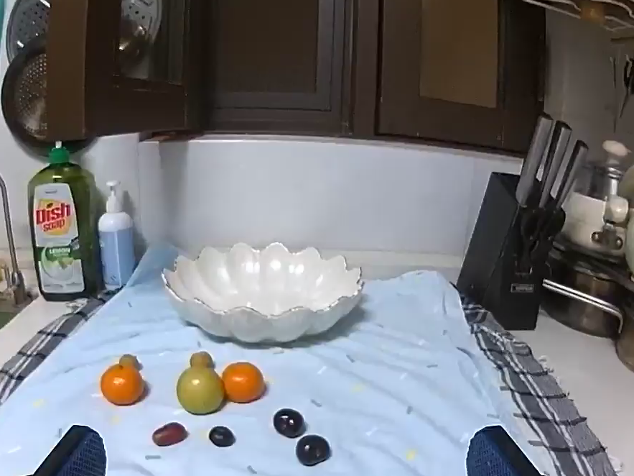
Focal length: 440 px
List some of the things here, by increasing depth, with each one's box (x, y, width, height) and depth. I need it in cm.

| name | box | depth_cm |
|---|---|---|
| dark purple grape | [297, 434, 34, 33] | 36.3 |
| dark purple grape | [274, 408, 32, 31] | 40.0 |
| green round fruit | [177, 366, 48, 49] | 42.1 |
| orange fruit | [100, 354, 45, 52] | 42.7 |
| orange fruit | [222, 362, 44, 41] | 44.5 |
| green dish soap bottle | [28, 142, 74, 159] | 62.5 |
| black knife block | [457, 173, 89, 157] | 63.4 |
| white scalloped bowl | [163, 243, 200, 100] | 71.0 |

